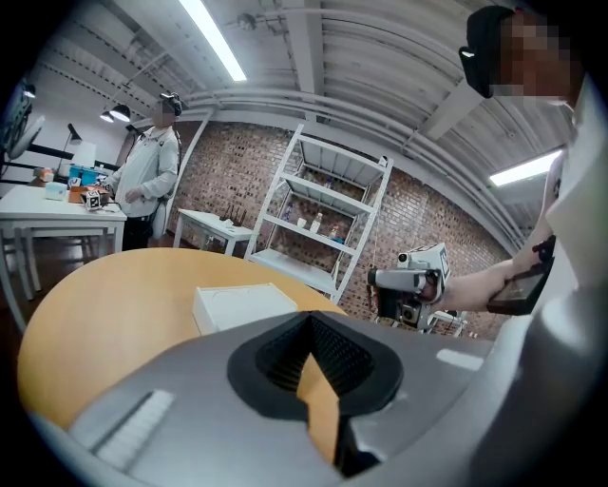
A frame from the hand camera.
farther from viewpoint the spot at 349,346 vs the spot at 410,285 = spot at 410,285
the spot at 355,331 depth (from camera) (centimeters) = 7
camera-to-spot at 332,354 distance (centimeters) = 8
